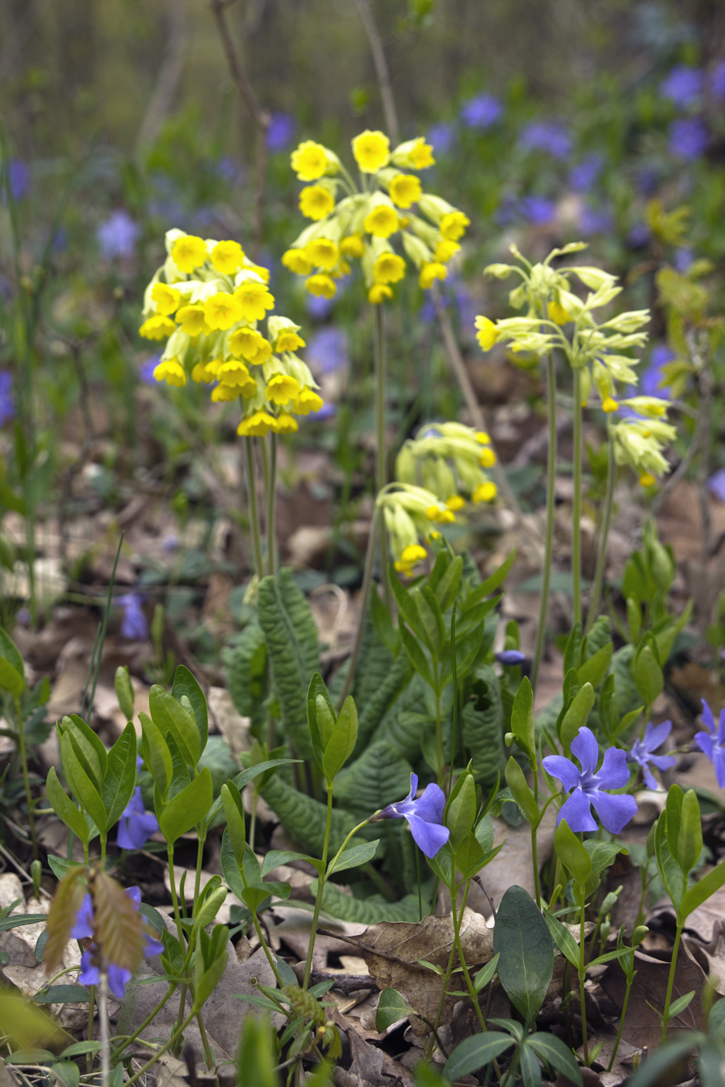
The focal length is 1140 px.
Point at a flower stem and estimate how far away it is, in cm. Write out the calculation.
Pixel: (551, 518)
Endpoints: (535, 691), (551, 352)
Size in the image = sqrt((551 - 535)**2 + (691 - 352)**2) = 339 px
Actual size ~ 12.4 cm
Distance from the camera = focal length * actual size / size in the image = 1140 * 12.4 / 339 = 41.7 cm
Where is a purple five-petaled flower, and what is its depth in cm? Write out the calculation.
Pixel: (91, 951)
Endpoints: (89, 894), (114, 996)
Size in the image = sqrt((114 - 89)**2 + (996 - 894)**2) = 105 px
Actual size ~ 3.0 cm
Distance from the camera = focal length * actual size / size in the image = 1140 * 3.0 / 105 = 32.6 cm
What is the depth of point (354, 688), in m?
0.458
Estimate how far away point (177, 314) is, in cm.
37.6
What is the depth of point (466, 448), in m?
0.447
